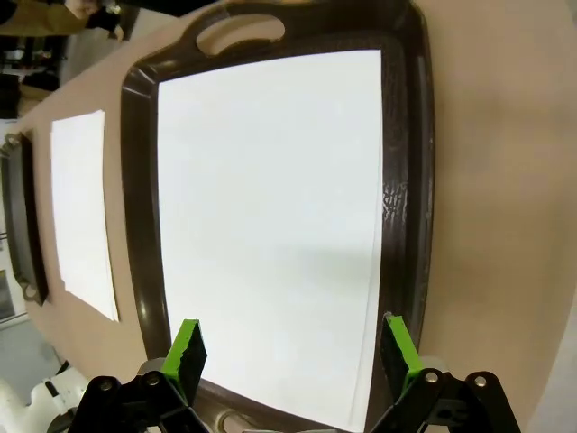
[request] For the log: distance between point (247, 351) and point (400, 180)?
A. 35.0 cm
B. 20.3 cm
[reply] B. 20.3 cm
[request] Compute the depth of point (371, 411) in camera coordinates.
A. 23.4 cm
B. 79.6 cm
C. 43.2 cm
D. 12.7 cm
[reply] A. 23.4 cm
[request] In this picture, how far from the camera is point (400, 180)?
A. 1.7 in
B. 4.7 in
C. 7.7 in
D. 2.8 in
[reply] C. 7.7 in
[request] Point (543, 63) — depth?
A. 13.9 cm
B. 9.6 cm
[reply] A. 13.9 cm
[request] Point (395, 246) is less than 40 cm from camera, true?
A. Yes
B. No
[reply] A. Yes
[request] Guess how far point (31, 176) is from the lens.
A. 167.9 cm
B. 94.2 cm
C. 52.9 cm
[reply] C. 52.9 cm
